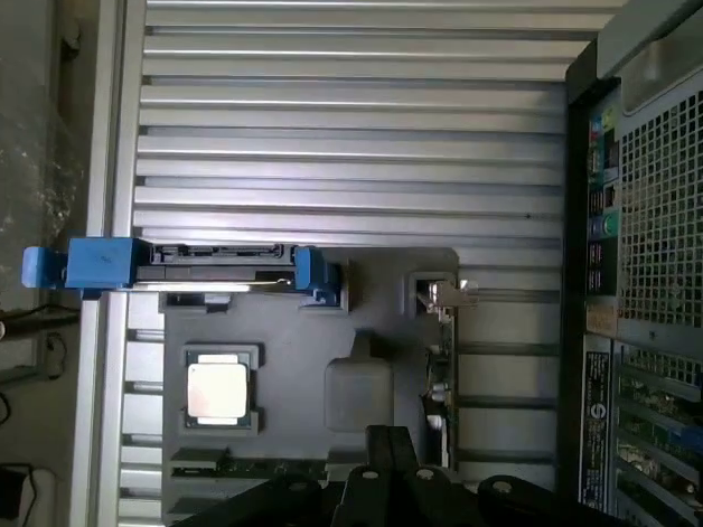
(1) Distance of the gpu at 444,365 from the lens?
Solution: 0.252 m
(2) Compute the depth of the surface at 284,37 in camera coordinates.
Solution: 0.345 m
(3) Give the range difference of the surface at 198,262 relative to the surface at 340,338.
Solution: -0.143 m
